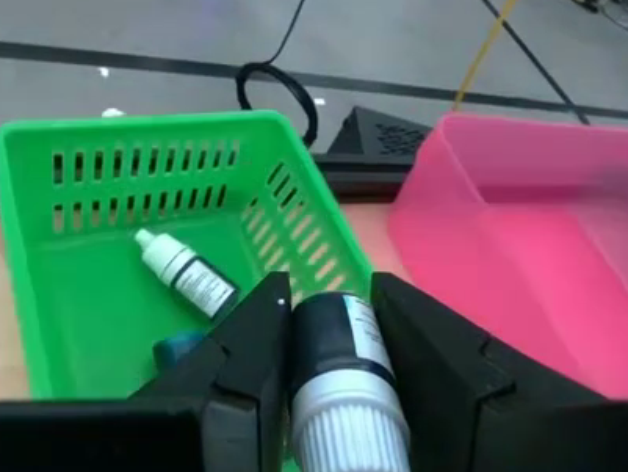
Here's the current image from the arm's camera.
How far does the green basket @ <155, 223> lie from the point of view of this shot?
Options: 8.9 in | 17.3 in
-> 8.9 in
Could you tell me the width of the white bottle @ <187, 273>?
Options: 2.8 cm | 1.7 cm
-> 1.7 cm
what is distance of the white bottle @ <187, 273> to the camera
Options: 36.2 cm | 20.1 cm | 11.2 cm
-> 20.1 cm
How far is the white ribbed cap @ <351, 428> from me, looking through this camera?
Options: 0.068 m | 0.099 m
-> 0.068 m
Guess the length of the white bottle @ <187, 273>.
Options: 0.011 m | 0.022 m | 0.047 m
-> 0.047 m
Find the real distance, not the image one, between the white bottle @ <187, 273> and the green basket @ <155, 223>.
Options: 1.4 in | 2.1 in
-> 1.4 in
